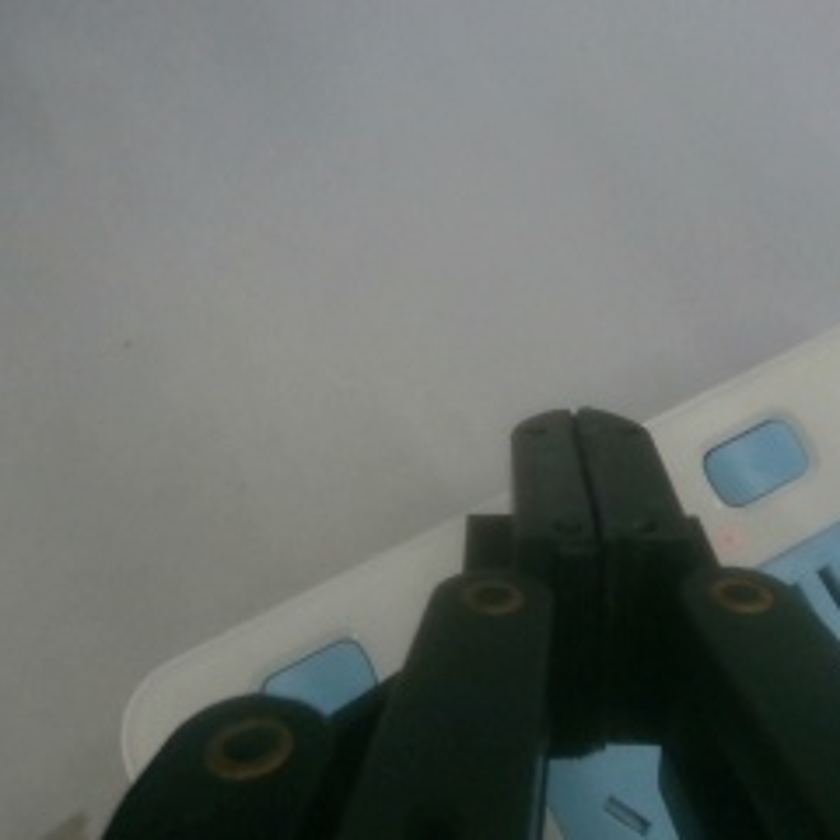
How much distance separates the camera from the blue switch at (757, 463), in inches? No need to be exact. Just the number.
5
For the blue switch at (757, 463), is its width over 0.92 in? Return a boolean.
False
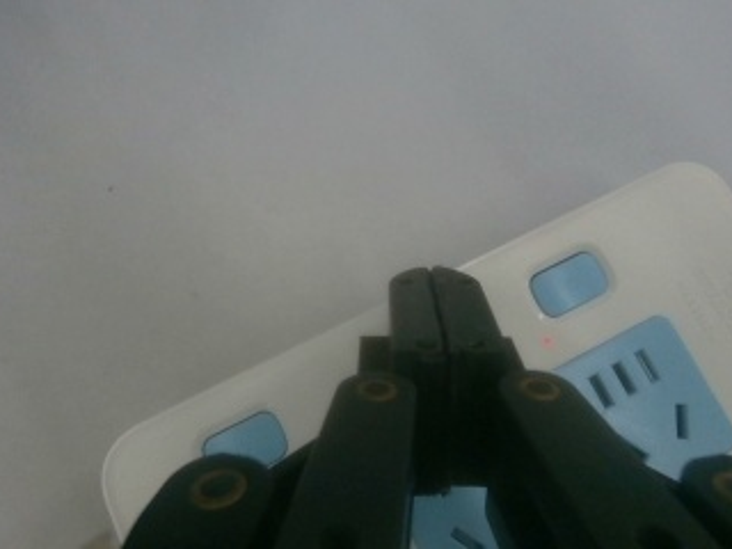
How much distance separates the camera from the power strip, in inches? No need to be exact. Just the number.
5
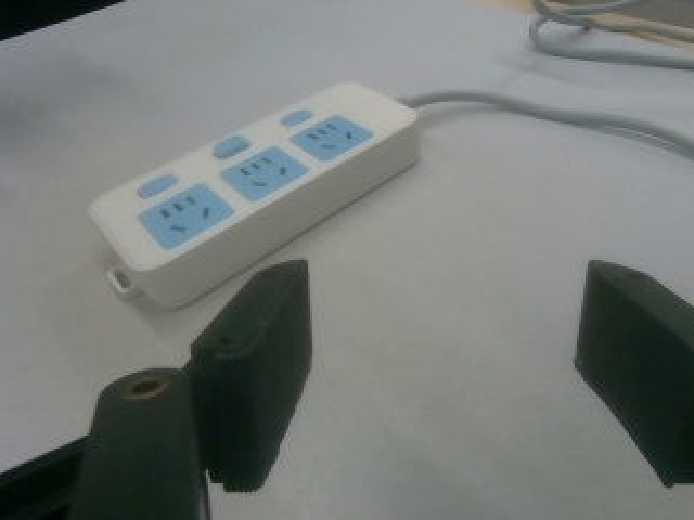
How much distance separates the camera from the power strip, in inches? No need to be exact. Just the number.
8
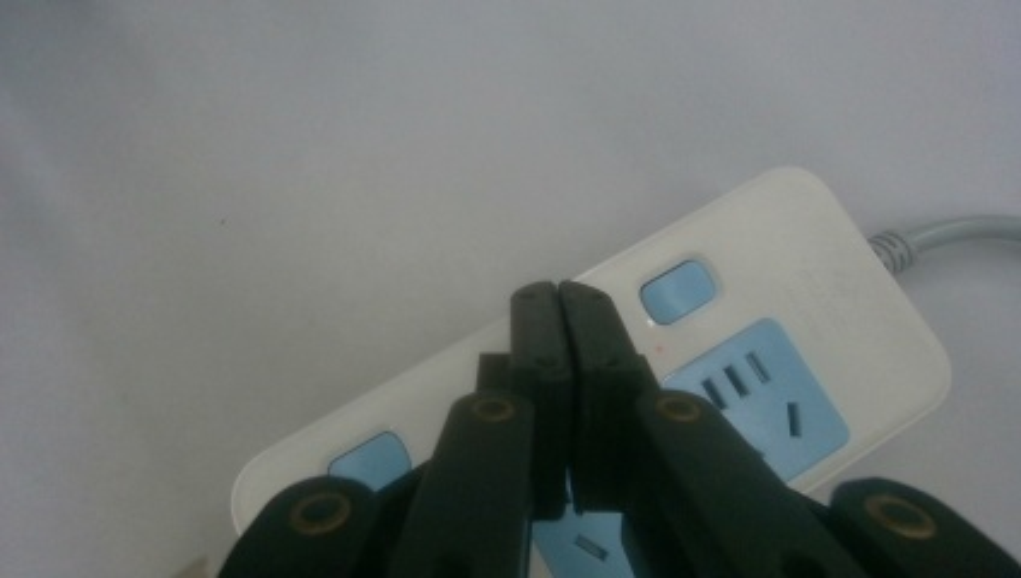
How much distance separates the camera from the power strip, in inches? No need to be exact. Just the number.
5
